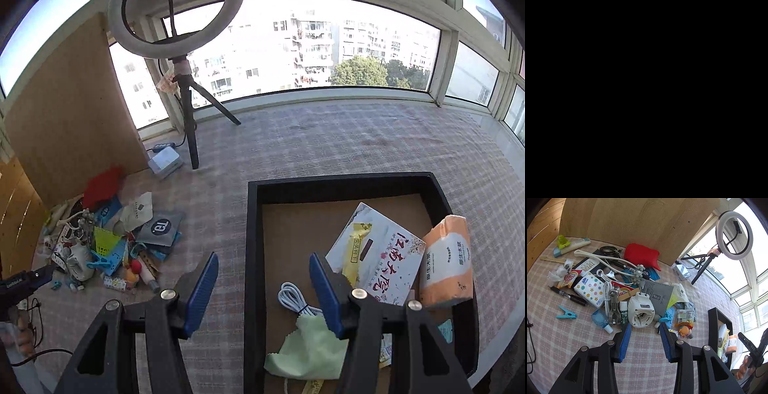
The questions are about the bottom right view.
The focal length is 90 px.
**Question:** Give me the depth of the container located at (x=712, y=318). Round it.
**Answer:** Approximately 34 centimetres.

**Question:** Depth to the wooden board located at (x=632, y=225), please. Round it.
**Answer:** Its depth is about 23 centimetres.

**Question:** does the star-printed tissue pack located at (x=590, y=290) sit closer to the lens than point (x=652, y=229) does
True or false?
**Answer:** true

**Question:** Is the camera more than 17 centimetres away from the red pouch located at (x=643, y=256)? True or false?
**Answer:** true

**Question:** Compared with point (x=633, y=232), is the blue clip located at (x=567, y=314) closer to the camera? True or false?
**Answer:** true

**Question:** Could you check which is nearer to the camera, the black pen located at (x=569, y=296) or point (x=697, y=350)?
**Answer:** That's point (x=697, y=350).

